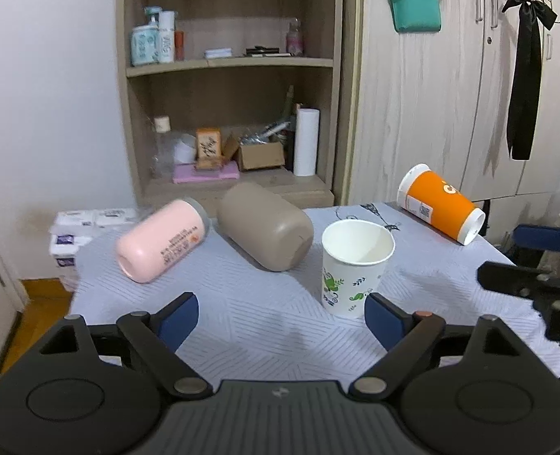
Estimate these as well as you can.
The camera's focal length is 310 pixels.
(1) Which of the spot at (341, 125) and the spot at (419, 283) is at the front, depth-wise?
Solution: spot at (419, 283)
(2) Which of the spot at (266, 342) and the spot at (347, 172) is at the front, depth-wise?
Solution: spot at (266, 342)
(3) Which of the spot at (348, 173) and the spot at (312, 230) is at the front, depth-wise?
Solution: spot at (312, 230)
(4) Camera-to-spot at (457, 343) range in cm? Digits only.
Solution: 8.3
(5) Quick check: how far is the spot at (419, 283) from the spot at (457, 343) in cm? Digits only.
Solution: 27.3
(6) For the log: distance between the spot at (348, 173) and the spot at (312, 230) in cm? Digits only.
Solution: 40.3
